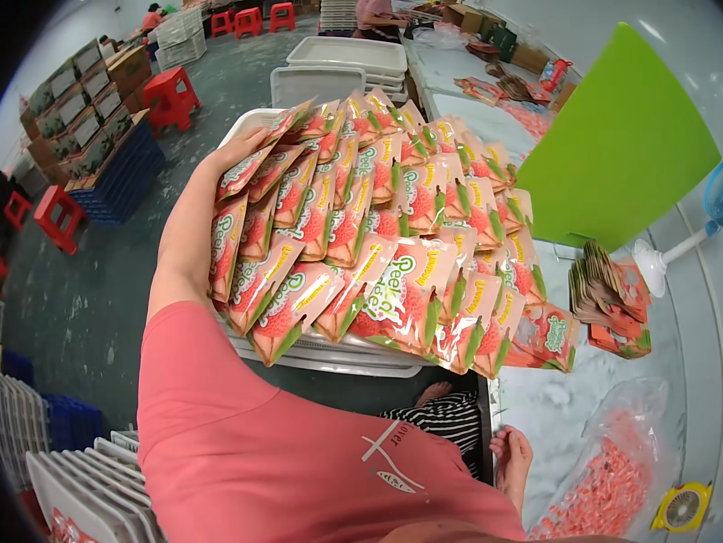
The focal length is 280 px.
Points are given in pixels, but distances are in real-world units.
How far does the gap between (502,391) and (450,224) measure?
1.262 feet

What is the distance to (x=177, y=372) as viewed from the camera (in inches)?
6.66

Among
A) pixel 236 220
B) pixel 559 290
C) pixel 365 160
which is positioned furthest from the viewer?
pixel 559 290

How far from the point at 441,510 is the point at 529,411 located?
17.69 inches

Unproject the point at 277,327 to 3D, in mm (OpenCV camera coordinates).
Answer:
(-114, 74, 358)

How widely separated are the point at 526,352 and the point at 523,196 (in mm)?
354

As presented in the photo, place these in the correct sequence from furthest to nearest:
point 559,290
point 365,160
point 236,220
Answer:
point 559,290 → point 365,160 → point 236,220

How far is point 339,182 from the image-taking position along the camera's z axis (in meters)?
0.423

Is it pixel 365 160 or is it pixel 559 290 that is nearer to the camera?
pixel 365 160

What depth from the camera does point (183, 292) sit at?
0.799 feet

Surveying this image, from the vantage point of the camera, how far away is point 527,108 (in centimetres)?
101.7

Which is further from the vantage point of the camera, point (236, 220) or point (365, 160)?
point (365, 160)

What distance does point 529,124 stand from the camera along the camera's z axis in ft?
3.124

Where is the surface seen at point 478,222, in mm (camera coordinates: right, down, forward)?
(185, -81, 413)

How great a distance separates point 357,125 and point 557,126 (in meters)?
0.377

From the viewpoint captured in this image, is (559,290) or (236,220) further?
(559,290)

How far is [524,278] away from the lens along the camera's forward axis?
422 millimetres

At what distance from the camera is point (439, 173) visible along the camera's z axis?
1.425ft

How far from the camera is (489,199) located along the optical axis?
427 mm

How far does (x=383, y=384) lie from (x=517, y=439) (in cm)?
64.7

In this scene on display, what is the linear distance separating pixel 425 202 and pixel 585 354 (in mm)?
610

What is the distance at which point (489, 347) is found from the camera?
375mm

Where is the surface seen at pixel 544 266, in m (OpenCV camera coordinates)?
(0.519, -0.019, 0.668)
